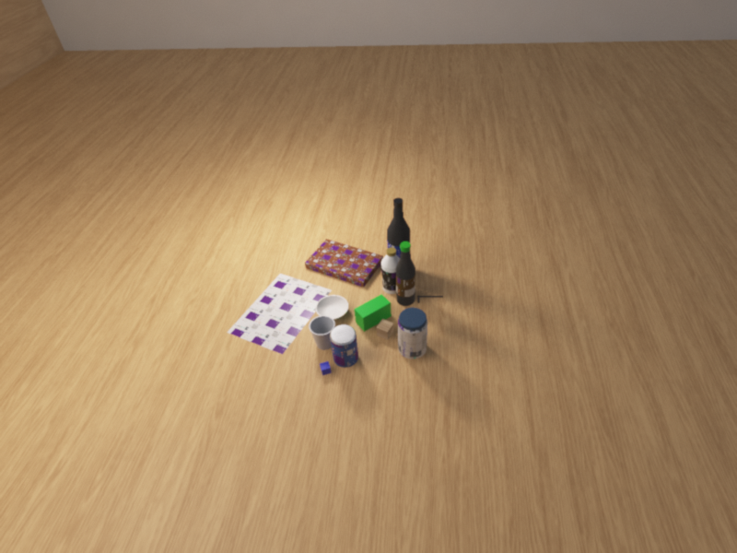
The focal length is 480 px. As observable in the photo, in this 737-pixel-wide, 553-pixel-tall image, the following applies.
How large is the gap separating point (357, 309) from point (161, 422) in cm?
62.4

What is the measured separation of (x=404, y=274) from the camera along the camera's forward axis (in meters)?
1.471

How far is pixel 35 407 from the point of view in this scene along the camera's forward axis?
4.445 ft

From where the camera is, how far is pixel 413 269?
58.09 inches

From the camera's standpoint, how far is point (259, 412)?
51.42 inches

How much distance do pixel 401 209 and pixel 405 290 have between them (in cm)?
25.2

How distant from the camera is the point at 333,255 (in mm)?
1724

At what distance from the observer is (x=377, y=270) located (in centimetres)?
169.7

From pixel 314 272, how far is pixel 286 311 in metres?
0.197

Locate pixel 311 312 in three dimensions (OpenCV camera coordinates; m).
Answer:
(-0.183, 0.117, 1.565)

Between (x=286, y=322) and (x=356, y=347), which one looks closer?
(x=356, y=347)

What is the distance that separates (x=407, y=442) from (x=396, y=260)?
563 mm

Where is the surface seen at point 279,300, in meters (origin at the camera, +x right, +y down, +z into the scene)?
(-0.296, 0.081, 1.612)

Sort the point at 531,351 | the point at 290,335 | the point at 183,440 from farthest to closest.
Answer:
the point at 290,335
the point at 531,351
the point at 183,440

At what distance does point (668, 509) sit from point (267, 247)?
1.429m

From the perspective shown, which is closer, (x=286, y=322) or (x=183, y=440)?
(x=183, y=440)

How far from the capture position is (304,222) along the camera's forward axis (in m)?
1.927

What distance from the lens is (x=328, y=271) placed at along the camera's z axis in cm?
167.4

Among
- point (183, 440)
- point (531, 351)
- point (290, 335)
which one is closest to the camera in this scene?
point (183, 440)

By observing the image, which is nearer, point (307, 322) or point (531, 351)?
point (531, 351)

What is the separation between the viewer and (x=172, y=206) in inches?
81.07

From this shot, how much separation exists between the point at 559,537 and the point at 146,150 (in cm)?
239.6

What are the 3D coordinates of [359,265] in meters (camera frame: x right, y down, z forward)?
(-0.030, -0.037, 1.677)
